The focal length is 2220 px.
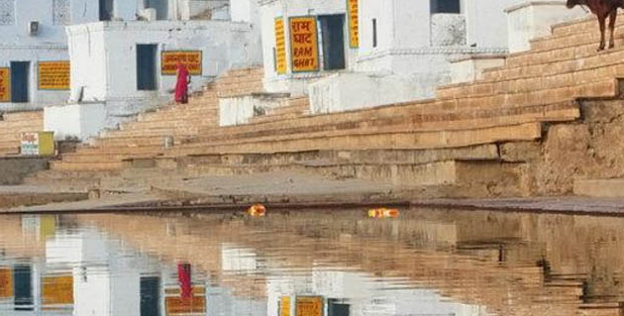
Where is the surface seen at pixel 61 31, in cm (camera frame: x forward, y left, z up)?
(6137, 696, 350)

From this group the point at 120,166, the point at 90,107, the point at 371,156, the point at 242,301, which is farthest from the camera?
the point at 90,107

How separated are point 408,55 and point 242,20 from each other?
1679cm

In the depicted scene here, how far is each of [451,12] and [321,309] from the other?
27616mm

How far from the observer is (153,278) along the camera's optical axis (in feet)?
49.8

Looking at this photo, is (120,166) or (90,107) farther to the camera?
(90,107)

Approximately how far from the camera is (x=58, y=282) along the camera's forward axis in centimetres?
1503

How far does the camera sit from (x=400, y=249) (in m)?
17.5

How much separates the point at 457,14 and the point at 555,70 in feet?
33.0

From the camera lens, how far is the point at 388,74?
3986 centimetres

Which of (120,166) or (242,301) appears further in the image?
(120,166)

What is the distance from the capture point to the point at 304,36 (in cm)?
4693

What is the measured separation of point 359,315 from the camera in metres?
11.8

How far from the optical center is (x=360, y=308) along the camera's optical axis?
12.2 meters

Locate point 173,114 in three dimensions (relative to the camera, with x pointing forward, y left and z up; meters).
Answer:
(52.57, 3.29, 1.03)

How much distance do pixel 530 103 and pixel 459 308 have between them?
16.0m

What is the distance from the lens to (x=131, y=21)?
184 ft

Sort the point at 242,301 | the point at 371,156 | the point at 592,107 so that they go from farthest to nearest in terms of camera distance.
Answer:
the point at 371,156 > the point at 592,107 > the point at 242,301

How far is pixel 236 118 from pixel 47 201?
10147 millimetres

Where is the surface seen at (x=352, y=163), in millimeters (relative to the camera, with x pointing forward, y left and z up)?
(30288, -556, -69)

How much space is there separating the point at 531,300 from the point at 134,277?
3.84 meters

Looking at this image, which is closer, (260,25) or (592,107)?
(592,107)

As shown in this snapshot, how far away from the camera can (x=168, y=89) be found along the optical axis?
183 feet
